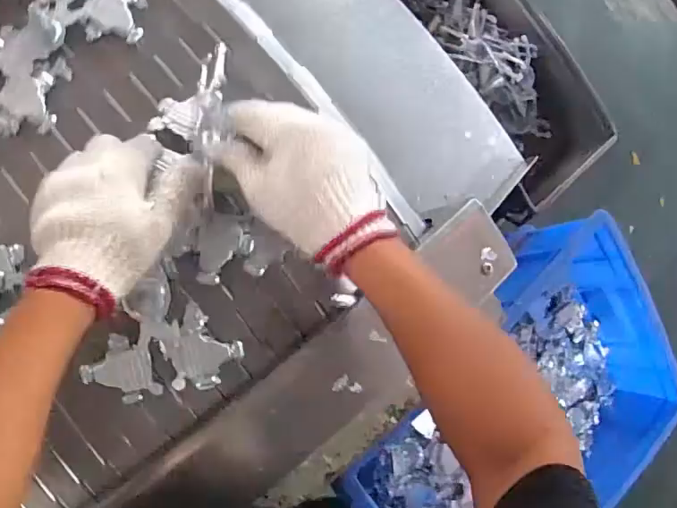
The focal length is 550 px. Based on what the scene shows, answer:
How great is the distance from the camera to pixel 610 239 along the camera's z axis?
71.9 cm

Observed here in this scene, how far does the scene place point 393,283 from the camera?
0.391m

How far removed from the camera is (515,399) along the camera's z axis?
0.341m

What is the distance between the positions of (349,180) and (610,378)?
70.2cm

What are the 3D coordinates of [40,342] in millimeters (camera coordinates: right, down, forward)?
(-197, 57, 322)

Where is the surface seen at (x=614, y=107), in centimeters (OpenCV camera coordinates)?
(137.7, -71.2, 232.9)

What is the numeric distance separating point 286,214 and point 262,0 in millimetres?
543

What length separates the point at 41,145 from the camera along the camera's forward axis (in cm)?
46.4

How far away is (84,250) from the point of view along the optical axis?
1.161ft

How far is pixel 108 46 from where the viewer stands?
49.4cm

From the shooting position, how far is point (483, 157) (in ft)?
3.040

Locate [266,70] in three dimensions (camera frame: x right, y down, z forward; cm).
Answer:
(-6.4, -19.0, 54.6)

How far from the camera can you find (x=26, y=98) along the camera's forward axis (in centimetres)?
45.5

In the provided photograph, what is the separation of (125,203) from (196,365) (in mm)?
180

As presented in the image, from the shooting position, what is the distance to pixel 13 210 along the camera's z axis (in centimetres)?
45.1
